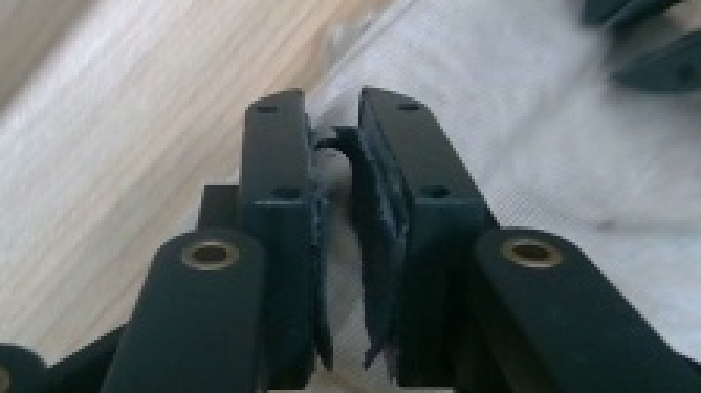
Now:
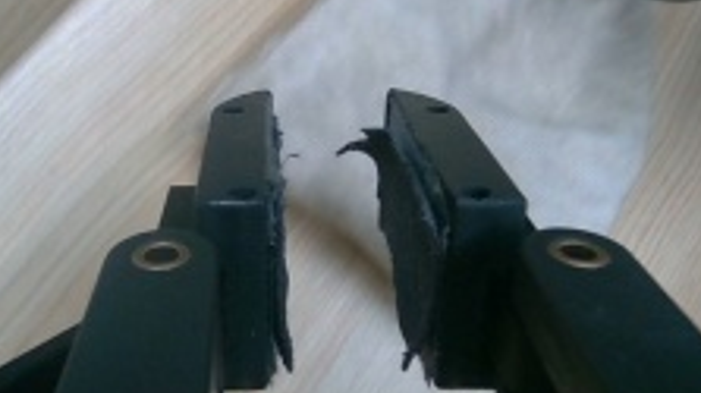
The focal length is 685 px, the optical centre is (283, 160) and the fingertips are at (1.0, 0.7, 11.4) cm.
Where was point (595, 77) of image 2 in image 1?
[677, 154]
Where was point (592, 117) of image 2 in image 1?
[674, 212]
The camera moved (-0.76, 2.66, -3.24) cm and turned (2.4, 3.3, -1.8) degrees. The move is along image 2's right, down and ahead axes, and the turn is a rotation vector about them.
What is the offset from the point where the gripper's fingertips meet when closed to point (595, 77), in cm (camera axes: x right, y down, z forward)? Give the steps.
In image 1: (677, 154)
Lens distortion: small
Corrected for the turn = (677, 154) rotated by (-2.4, -3.3, 1.8) degrees = (626, 194)
Shift in y = 194 − 77 = 117 px
Pixels from centre = 194 − 160 = 34 px
Depth = (focal length × move down − pixels from centre × move ahead) ÷ shift = (685 × 2.66 − 34 × (-3.24)) ÷ 117 = (1822.1 − (-110.16)) ÷ 117 = 1932.26 ÷ 117 = 16.5 cm
Right of the camera = (x − centre x) × depth ÷ focal length = (595 − 283) × 16.5 ÷ 685 = 7.5 cm
Down from the camera = (y − centre y) × depth ÷ focal length = (77 − 160) × 16.5 ÷ 685 = -2.0 cm
From the fingertips = (right, down, depth) − fingertips = (7.5, -2.0, 16.5) − (1.0, 0.7, 11.4) = (6.5, -2.7, 5.1) cm
Between the fingers? no
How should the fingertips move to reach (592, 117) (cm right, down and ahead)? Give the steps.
In image 1: (674, 212)
Lens distortion: small
Corrected for the turn = (674, 212) rotated by (-2.4, -3.3, 1.8) degrees = (623, 250)
Shift in y = 250 − 117 = 133 px
Pixels from centre = 250 − 160 = 90 px
Depth = (focal length × move down − pixels from centre × move ahead) ÷ shift = (685 × 2.66 − 90 × (-3.24)) ÷ 133 = (1822.1 − (-291.6)) ÷ 133 = 2113.7 ÷ 133 = 15.9 cm
Right of the camera = (x − centre x) × depth ÷ focal length = (592 − 283) × 15.9 ÷ 685 = 7.2 cm
Down from the camera = (y − centre y) × depth ÷ focal length = (117 − 160) × 15.9 ÷ 685 = -1.0 cm
From the fingertips = (right, down, depth) − fingertips = (7.2, -1.0, 15.9) − (1.0, 0.7, 11.4) = (6.2, -1.7, 4.5) cm
Between the fingers? no
